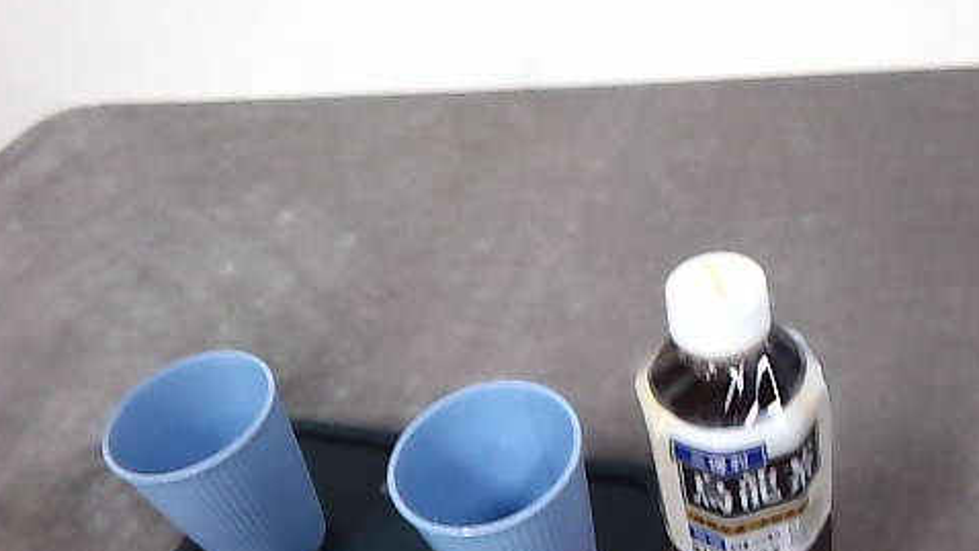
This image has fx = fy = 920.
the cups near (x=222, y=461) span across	7.9 cm
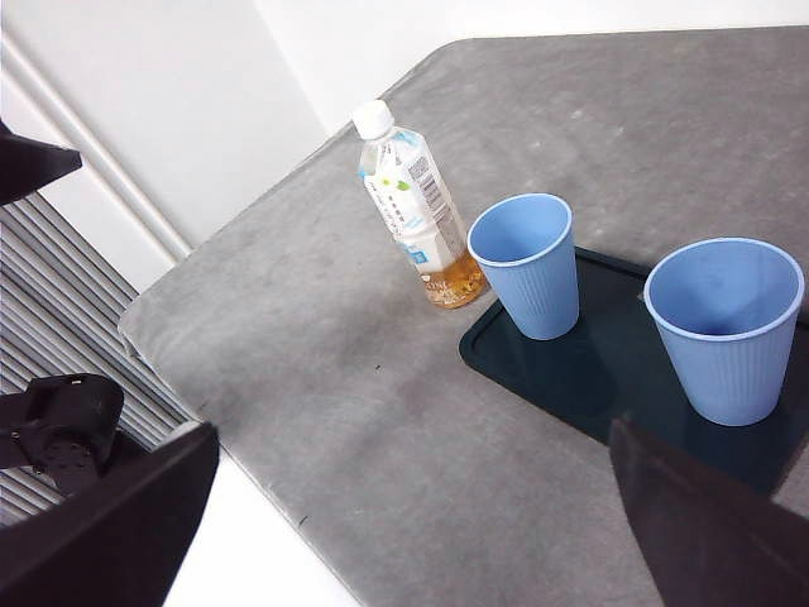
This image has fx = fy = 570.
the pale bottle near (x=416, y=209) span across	6.3 cm
